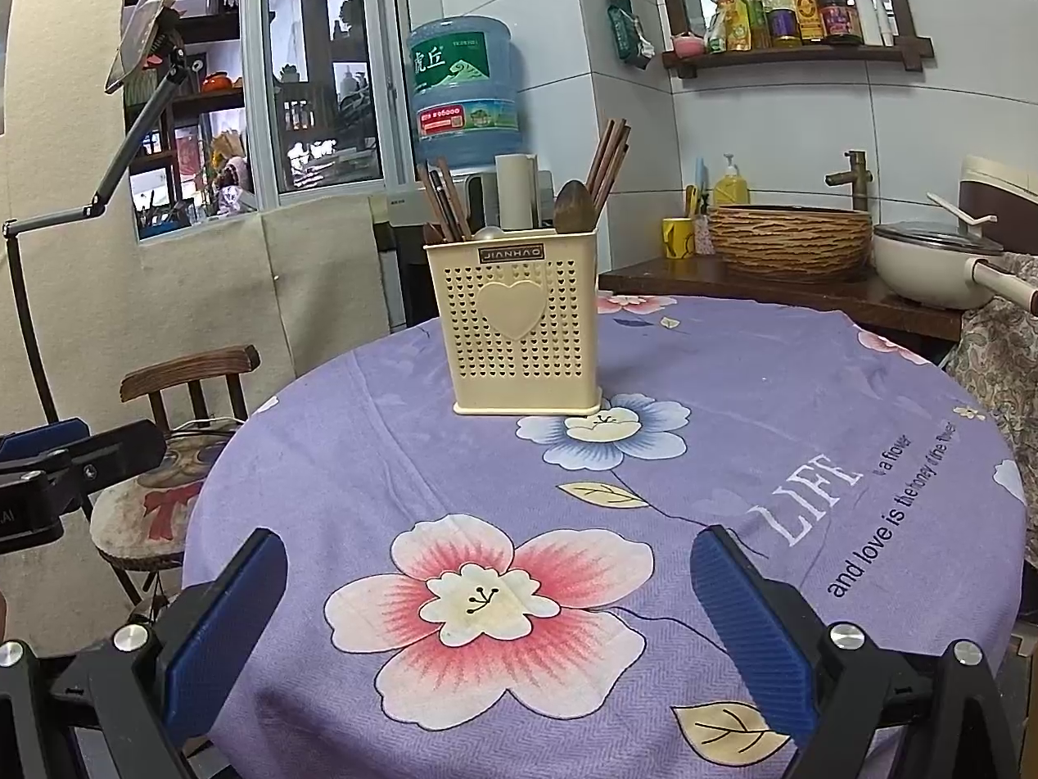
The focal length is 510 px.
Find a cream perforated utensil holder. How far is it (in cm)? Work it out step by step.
Location: (525, 328)
Edges: (441, 325), (595, 321)
Apparent span = √((595 − 441)² + (325 − 321)²) = 154 px
Physical span ≈ 13.2 cm
Depth = focal length × physical span / apparent span = 510 × 13.2 / 154 = 43.7 cm
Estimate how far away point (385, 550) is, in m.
0.289
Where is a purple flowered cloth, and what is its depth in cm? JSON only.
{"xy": [733, 430], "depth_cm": 36.1}
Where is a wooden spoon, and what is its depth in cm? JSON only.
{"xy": [571, 207], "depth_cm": 39.7}
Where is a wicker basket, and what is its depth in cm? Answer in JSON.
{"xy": [791, 237], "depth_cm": 78.8}
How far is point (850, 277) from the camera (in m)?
0.820
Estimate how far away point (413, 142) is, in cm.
130.8
